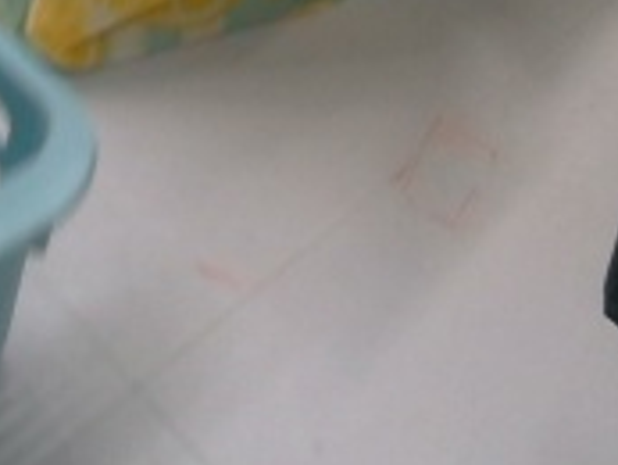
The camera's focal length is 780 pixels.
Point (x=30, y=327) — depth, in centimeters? 18.8 centimeters
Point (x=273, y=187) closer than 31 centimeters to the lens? yes
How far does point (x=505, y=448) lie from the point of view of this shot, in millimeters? 220 millimeters
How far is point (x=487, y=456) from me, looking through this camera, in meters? 0.216 meters
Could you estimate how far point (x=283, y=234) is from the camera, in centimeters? 23.5 centimeters
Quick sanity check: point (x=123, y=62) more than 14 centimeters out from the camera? yes
